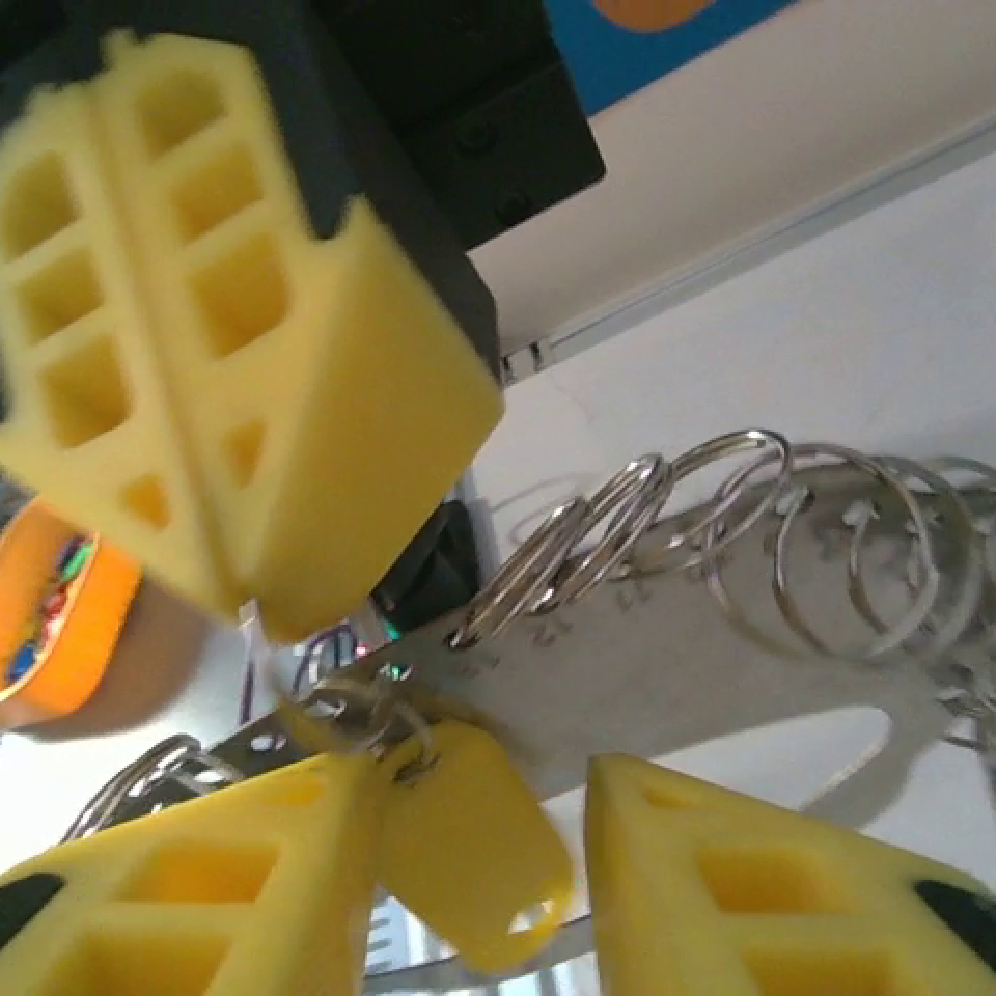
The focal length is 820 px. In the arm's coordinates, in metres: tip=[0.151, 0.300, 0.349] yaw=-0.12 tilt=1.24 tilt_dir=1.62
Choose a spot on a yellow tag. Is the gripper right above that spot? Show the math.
Yellow tag: at (478, 862)
Where the gripper would land: (533, 833)
Error right in the image ≈ -0.008 m
Error up in the image ≈ -0.003 m
Image right, in the arm's axes = (cos(yaw), sin(yaw)) = (cos(-0.12), sin(-0.12)) = (0.993, -0.120)
Image up, in the arm's axes = (-sin(yaw), cos(yaw)) = (0.120, 0.993)
Move = error right × image right + error up × image up = -0.008 × (0.993, -0.120) + (-0.003) × (0.120, 0.993) = (-0.008, -0.002) m
Target = tip + move = (0.151, 0.300) + (-0.008, -0.002) = (0.143, 0.298) m
Distance to move = √((-0.008)² + (-0.002)²) = 0.008 m
Lined up (within 0.02 m)? 0.008 < 0.02, so yes
